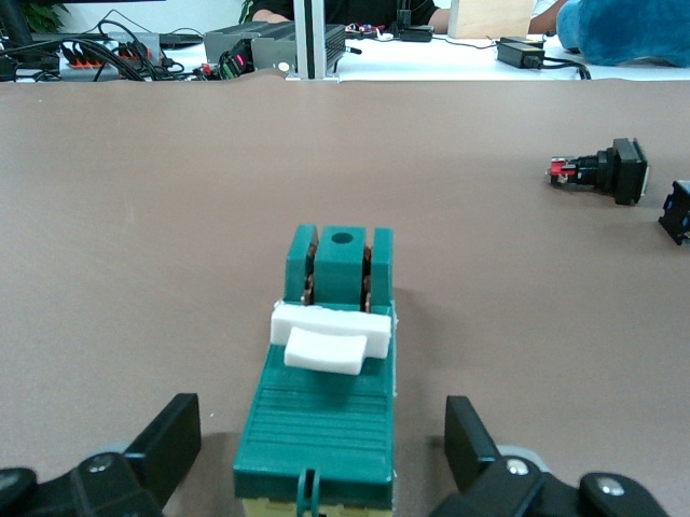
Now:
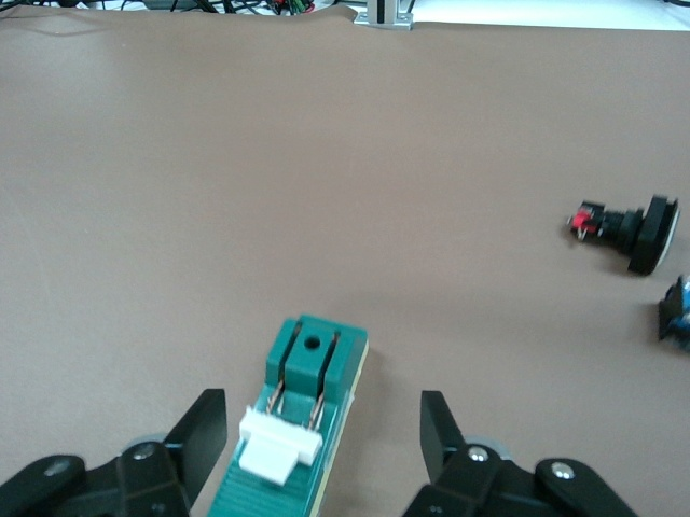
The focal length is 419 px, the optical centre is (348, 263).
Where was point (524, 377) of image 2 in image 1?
[571, 289]
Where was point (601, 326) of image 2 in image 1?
[619, 242]
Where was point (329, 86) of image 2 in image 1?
[273, 116]
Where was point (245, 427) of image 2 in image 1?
[280, 316]
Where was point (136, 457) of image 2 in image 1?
on the gripper
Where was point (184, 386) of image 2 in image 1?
[153, 357]
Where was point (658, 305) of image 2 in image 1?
[659, 223]
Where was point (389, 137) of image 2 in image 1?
[346, 141]
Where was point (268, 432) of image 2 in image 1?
[315, 320]
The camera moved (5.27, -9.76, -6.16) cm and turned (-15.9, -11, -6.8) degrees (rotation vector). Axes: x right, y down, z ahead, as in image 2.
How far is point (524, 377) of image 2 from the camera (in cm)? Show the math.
Match in image 1: (571, 289)
Lens distortion: small
Without the rotation = (571, 289) rotated by (15.9, 11, 6.8) degrees = (694, 203)
Disparity in y = 203 − 377 = -174 px
Pixels from centre = 203 − 263 = -60 px
Depth = (focal length × move down − pixels from centre × move ahead) ÷ disparity = (419 × (-9.76) − (-60) × (-6.16)) ÷ (-174) = (-4089.44 − 369.6) ÷ (-174) = -4459.04 ÷ (-174) = 25.6 cm
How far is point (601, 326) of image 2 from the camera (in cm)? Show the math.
Match in image 1: (619, 242)
Lens distortion: small
Without the rotation = (619, 242) rotated by (15.9, 11, 6.8) degrees = (778, 152)
Disparity in x = 778 − 601 = 177 px
Pixels from centre = 778 − 348 = 430 px
Depth = (focal length × move right − pixels from centre × move ahead) ÷ disparity = (419 × 5.27 − 430 × (-6.16)) ÷ 177 = (2208.13 − (-2648.8)) ÷ 177 = 4856.93 ÷ 177 = 27.4 cm
